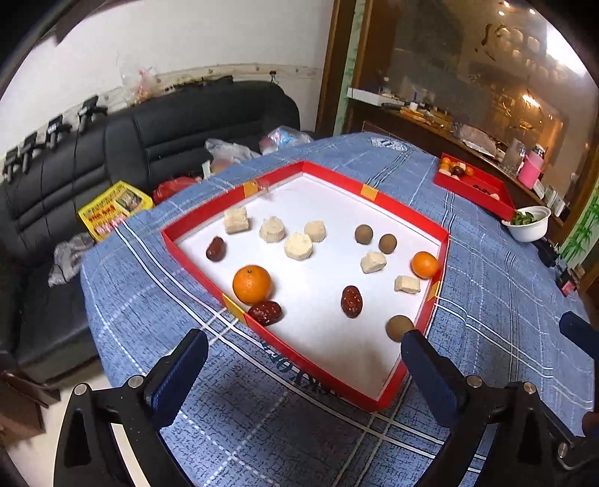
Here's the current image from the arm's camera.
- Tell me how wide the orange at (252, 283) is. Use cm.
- Approximately 3.2 cm.
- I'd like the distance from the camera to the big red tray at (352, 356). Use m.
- I'd say 0.174 m.
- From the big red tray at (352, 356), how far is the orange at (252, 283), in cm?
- 9.9 cm or so.
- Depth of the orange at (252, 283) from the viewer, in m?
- Somewhere near 0.178 m.
